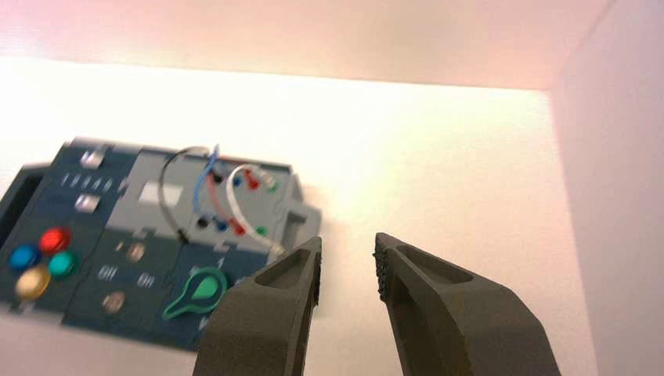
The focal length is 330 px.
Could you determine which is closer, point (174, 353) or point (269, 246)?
point (269, 246)

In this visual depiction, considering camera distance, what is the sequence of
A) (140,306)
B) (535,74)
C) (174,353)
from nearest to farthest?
(140,306)
(174,353)
(535,74)

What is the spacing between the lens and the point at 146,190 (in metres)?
0.401

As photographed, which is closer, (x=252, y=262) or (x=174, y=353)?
(x=252, y=262)

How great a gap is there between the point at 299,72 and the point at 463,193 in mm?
329

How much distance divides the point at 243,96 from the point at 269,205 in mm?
256

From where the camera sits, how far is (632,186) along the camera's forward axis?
356 millimetres

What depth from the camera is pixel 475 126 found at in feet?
1.691

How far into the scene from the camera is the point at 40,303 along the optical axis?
0.352 metres

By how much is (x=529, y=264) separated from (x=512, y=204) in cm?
8.2

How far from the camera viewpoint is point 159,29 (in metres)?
0.516

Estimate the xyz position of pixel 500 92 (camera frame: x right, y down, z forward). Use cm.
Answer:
(27.8, -15.4, 54.0)

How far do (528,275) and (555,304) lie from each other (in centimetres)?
4.4

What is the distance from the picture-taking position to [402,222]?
0.458 meters

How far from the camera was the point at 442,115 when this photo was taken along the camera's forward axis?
1.727 feet

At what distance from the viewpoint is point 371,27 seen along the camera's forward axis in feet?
1.543

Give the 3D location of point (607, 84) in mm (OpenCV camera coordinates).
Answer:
(336, -124, 400)
